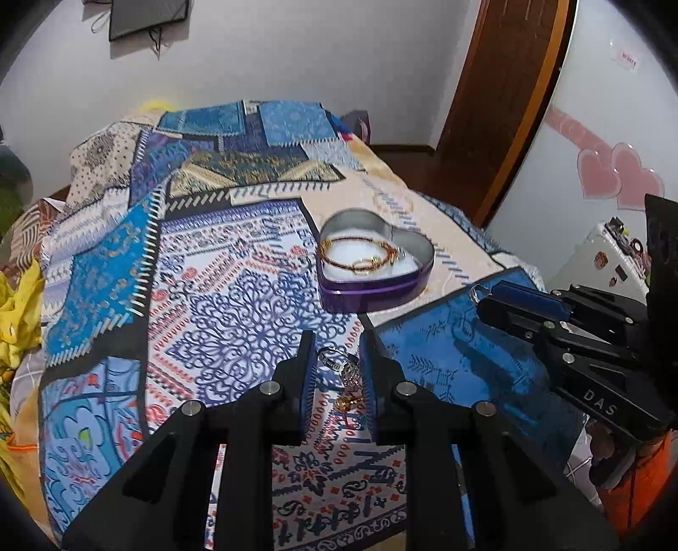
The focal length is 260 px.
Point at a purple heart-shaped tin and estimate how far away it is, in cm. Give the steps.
Location: (377, 293)
Endpoints: (317, 261), (434, 261)
Size in the image = 434 - 317 = 117 px
Physical size ≈ 9.3 cm
Depth = focal length * physical size / size in the image = 260 * 9.3 / 117 = 20.7 cm
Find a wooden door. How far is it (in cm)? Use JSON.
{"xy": [500, 106], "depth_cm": 127.5}
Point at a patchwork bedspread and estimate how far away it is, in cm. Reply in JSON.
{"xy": [212, 297], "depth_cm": 20.3}
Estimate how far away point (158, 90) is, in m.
0.808
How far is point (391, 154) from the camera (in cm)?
190.9
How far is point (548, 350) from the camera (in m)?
0.093
